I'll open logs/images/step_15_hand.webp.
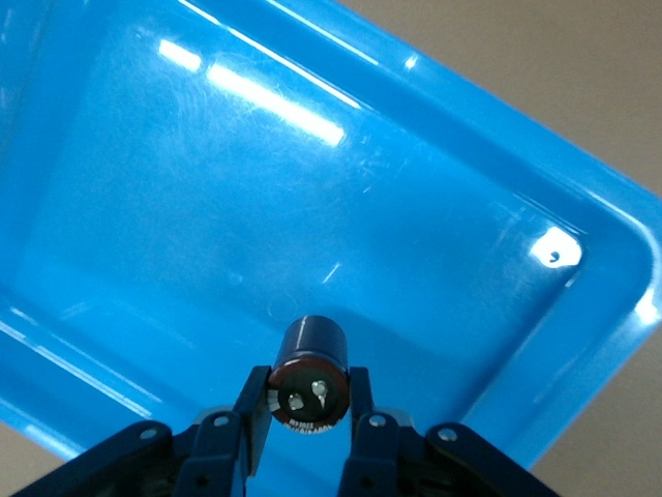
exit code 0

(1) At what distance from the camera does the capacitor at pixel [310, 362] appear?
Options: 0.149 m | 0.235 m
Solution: 0.149 m
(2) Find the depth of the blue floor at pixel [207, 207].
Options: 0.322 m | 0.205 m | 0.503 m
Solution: 0.205 m
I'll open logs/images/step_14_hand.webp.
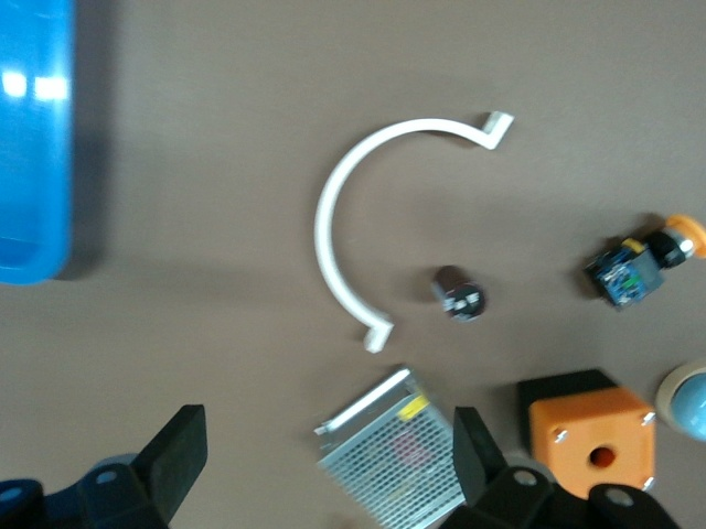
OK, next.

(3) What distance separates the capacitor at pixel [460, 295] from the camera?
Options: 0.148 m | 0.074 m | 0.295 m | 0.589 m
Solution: 0.295 m
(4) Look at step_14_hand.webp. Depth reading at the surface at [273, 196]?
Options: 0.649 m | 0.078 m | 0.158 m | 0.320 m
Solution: 0.320 m
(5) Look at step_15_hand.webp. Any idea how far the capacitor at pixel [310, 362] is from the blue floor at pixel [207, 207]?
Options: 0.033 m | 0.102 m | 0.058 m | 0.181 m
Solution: 0.102 m
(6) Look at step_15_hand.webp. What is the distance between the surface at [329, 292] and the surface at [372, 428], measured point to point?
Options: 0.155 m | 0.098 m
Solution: 0.098 m
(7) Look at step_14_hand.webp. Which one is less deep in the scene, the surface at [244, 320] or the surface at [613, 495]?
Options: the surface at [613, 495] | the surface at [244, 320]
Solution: the surface at [613, 495]
